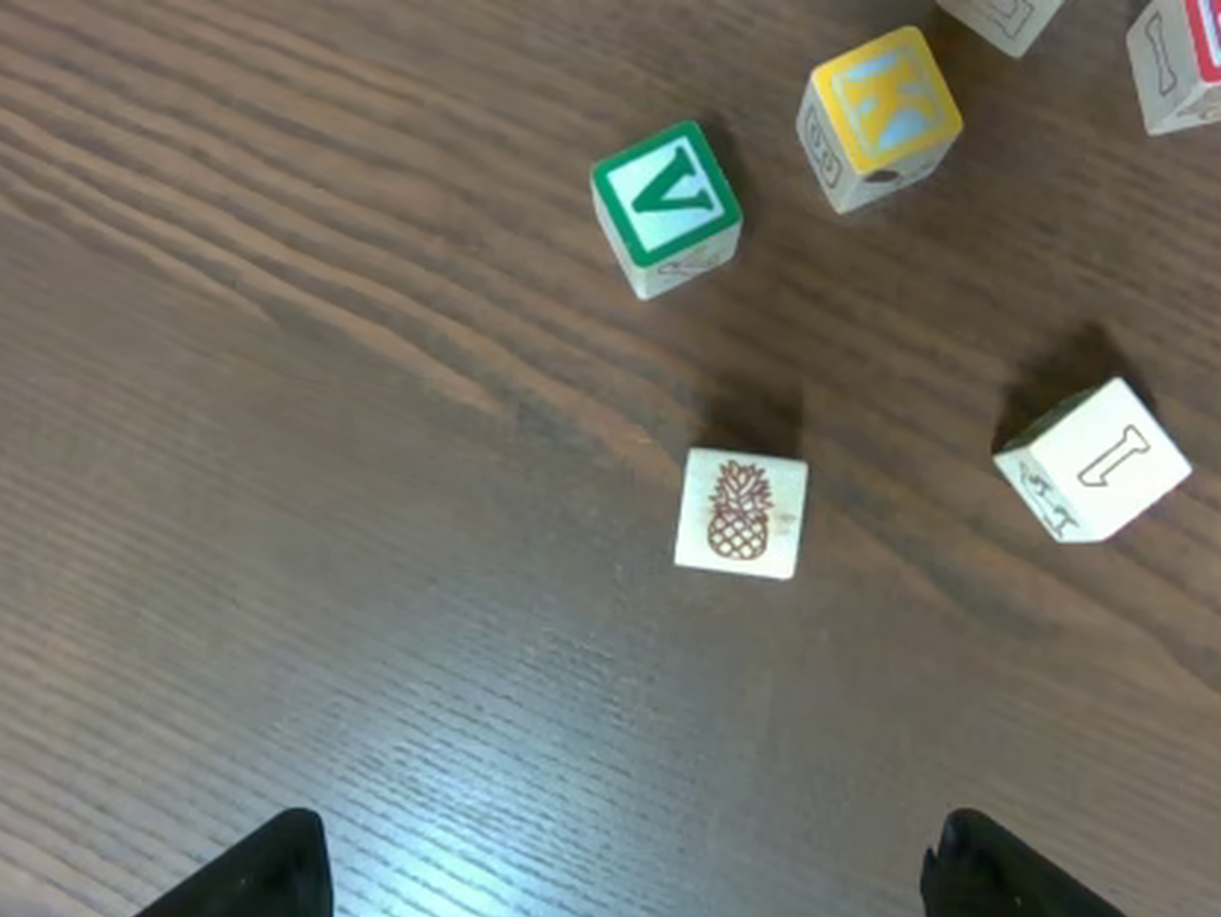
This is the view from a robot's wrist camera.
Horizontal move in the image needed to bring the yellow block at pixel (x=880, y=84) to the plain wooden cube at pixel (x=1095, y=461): right.
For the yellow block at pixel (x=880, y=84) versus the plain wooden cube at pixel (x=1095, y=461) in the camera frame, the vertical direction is up.
